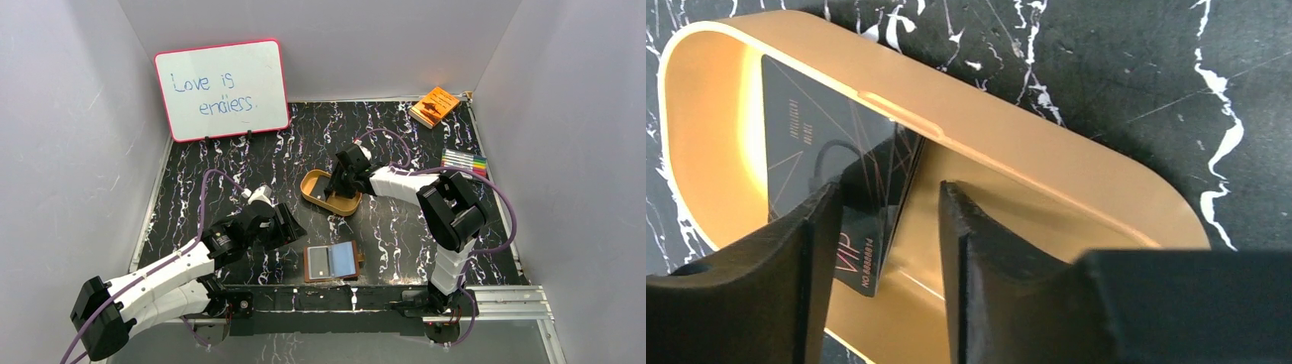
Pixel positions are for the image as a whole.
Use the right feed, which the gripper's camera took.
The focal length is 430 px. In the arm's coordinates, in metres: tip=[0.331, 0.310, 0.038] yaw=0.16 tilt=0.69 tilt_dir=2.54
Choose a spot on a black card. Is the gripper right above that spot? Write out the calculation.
Black card: at (828, 136)
Where the gripper would land: (888, 190)
Offset right in the picture ≈ -0.016 m
Offset up in the picture ≈ 0.021 m
Picture right, in the arm's axes = (cos(yaw), sin(yaw)) = (cos(0.16), sin(0.16)) = (0.987, 0.159)
Picture up, in the arm's axes = (-sin(yaw), cos(yaw)) = (-0.159, 0.987)
Move = offset right × picture right + offset up × picture up = -0.016 × (0.987, 0.159) + 0.021 × (-0.159, 0.987) = (-0.019, 0.018) m
Target = tip + move = (0.331, 0.310) + (-0.019, 0.018) = (0.312, 0.328) m
Distance to move = √((-0.019)² + 0.018²) = 0.026 m
Lined up (within 0.02 m)? 0.026 ≥ 0.02, so no
